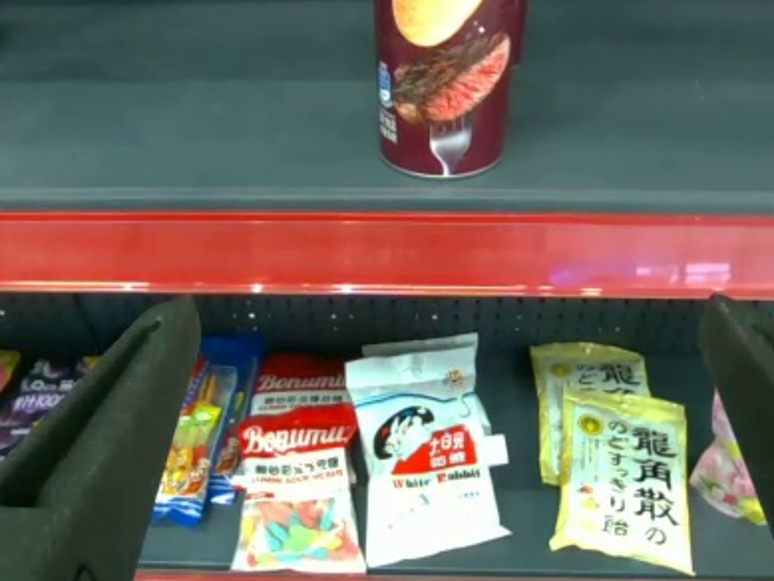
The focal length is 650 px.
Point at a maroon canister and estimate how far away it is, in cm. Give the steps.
Position in the image: (448, 82)
Opposite edges: (379, 80), (508, 80)
Size in the image = 508 - 379 = 129 px
Actual size: about 5.9 cm
Depth = focal length * actual size / size in the image = 650 * 5.9 / 129 = 29.7 cm
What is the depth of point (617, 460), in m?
0.663
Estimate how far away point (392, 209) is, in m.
0.309
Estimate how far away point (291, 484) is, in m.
0.644
